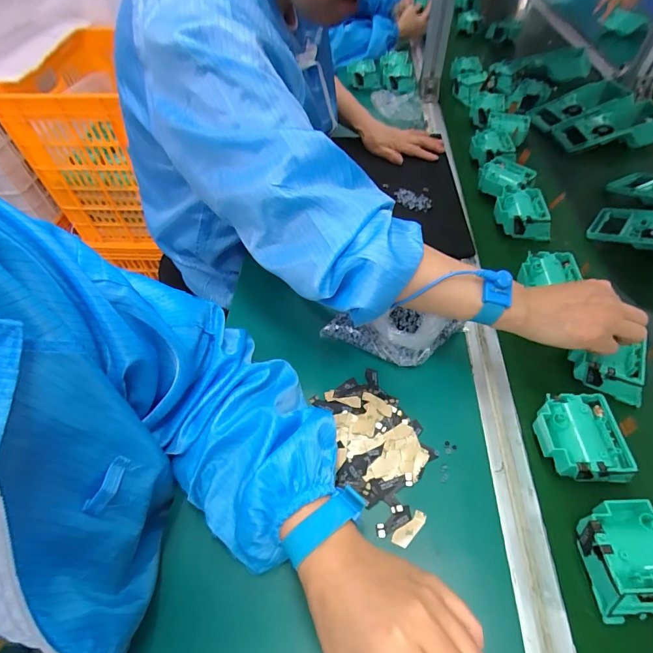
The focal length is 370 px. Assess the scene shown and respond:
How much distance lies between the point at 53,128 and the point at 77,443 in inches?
36.62

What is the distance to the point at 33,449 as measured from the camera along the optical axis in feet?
0.69

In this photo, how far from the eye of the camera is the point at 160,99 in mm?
411

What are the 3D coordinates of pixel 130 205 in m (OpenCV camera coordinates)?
(-0.527, -0.321, 1.009)

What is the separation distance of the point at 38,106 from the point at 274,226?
2.678 feet

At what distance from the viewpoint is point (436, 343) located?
17.28 inches

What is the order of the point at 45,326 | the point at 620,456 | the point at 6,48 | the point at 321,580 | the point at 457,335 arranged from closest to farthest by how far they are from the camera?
the point at 45,326 < the point at 321,580 < the point at 620,456 < the point at 457,335 < the point at 6,48

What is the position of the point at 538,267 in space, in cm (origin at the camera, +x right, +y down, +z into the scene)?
(27.6, -7.5, 49.2)

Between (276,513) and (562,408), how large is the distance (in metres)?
0.28

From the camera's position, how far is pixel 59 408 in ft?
0.71

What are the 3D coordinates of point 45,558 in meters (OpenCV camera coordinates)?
(-0.167, 0.139, 0.215)

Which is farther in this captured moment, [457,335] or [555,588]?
[457,335]

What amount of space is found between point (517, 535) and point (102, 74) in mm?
1516

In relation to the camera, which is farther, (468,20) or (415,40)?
(468,20)

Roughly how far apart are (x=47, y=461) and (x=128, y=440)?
0.167 feet

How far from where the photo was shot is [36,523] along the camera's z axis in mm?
213

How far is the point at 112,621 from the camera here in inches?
9.25

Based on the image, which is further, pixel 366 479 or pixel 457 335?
pixel 457 335

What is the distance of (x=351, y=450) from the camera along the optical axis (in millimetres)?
362

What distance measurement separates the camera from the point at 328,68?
583mm

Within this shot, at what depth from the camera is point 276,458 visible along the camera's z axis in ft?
0.93

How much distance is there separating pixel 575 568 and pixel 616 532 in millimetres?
51

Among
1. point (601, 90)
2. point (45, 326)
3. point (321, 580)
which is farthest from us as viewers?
point (601, 90)
